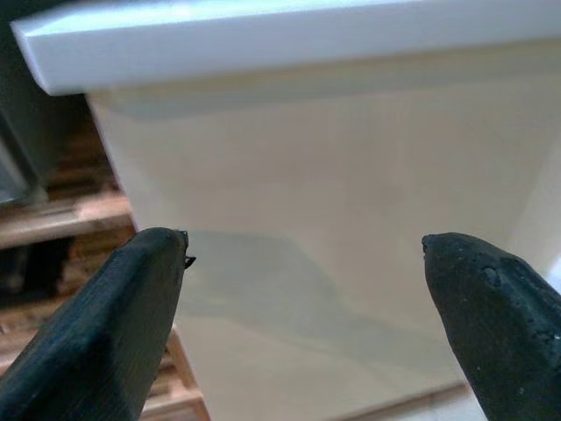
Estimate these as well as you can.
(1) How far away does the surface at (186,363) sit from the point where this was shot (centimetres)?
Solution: Somewhere near 49.8 centimetres.
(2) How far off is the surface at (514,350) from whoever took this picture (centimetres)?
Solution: About 6.5 centimetres from the camera.
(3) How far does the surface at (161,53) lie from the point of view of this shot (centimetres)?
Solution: Depth: 23.7 centimetres.
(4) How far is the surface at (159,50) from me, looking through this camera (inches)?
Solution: Depth: 9.2 inches.
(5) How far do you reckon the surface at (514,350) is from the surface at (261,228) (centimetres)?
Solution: That's roughly 31.1 centimetres.
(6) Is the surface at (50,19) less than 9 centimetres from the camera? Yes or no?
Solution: No
